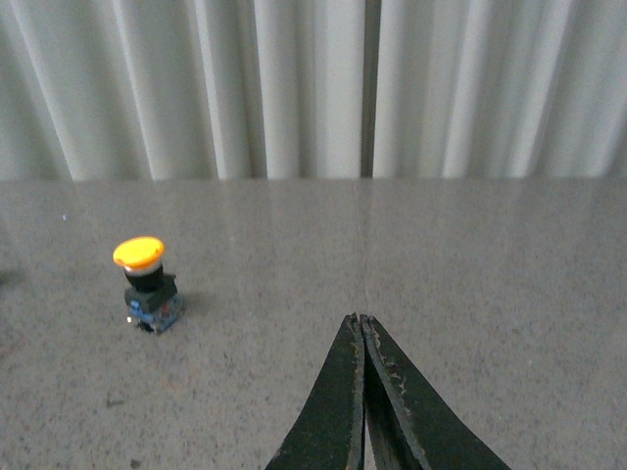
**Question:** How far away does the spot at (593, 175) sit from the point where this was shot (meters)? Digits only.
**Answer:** 0.648

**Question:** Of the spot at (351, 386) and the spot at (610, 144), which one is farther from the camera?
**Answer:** spot at (610, 144)

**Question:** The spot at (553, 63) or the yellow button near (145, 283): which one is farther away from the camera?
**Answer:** spot at (553, 63)

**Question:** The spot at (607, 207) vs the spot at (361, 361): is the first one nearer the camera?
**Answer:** No

